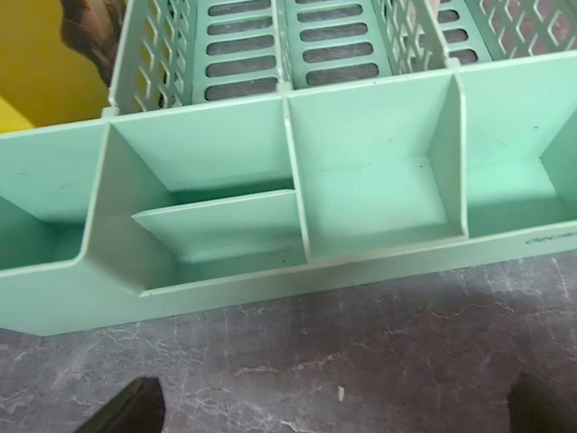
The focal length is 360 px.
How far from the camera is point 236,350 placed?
0.21 metres

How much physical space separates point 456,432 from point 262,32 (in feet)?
0.98

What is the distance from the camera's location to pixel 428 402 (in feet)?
0.60

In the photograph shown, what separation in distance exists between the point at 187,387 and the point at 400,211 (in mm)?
144

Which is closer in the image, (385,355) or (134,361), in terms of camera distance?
(385,355)

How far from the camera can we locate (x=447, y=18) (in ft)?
0.94

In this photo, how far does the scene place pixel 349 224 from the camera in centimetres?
19.8

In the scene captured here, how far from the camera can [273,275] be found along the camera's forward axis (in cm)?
17.8

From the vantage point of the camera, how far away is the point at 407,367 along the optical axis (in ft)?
0.62

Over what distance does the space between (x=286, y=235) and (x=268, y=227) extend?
14mm

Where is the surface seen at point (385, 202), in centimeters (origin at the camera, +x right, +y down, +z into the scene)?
(5.6, -0.8, 19.9)

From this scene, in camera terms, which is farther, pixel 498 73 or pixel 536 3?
pixel 536 3

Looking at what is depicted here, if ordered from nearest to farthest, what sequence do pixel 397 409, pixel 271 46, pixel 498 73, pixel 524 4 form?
pixel 498 73 → pixel 397 409 → pixel 524 4 → pixel 271 46

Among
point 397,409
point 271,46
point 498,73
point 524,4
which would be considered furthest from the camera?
point 271,46

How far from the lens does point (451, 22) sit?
0.28 m

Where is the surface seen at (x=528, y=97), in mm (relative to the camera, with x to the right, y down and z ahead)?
(124, -58, 169)

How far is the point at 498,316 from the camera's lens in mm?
191

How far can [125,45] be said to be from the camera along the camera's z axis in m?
0.19

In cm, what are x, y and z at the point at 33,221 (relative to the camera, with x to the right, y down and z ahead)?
(-14.8, 0.2, 23.4)

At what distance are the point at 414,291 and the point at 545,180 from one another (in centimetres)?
11.1

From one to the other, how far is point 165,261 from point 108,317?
0.131 ft

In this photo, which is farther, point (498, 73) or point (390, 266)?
point (390, 266)

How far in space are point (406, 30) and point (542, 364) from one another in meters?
0.20
